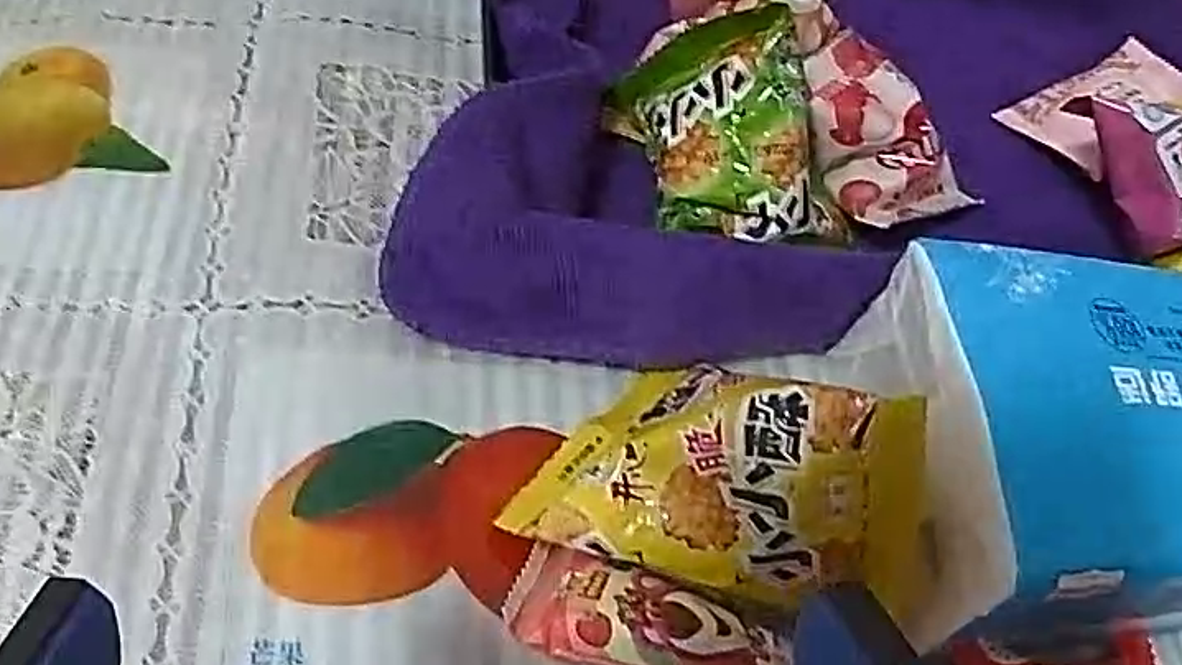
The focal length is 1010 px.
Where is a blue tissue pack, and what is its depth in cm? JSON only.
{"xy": [1154, 446], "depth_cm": 17.8}
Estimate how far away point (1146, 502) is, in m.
0.17
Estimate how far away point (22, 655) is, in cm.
8.8
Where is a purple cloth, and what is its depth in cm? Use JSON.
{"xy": [524, 239], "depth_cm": 23.0}
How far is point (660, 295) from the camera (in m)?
0.23
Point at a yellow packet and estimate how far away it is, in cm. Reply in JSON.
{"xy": [763, 491], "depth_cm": 18.8}
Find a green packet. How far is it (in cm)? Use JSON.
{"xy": [716, 104], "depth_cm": 24.8}
